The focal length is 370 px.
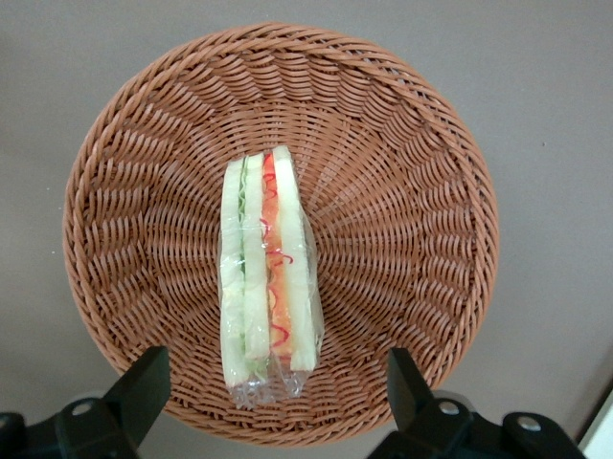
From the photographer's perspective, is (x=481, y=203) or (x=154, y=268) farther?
(x=154, y=268)

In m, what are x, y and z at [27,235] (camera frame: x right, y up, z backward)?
(-0.233, -0.001, -0.305)

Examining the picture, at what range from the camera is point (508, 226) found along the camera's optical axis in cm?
29.9

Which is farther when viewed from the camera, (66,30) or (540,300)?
(540,300)

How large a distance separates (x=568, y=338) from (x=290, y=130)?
29.3 centimetres

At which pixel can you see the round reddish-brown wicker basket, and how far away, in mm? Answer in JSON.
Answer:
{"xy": [356, 233], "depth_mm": 285}

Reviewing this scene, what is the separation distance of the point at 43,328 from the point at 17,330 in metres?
0.023

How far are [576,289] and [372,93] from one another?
0.784 feet

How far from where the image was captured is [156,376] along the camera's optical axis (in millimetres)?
136

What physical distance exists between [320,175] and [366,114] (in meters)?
0.054

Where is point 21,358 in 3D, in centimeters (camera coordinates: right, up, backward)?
(-25.5, -11.0, -32.7)

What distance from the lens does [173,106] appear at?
0.811 feet

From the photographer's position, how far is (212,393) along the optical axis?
0.291 meters

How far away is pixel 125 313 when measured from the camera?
0.279m

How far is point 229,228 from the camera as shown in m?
0.226

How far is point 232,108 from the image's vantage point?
270 millimetres

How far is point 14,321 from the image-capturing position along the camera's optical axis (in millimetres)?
320

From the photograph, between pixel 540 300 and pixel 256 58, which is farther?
pixel 540 300
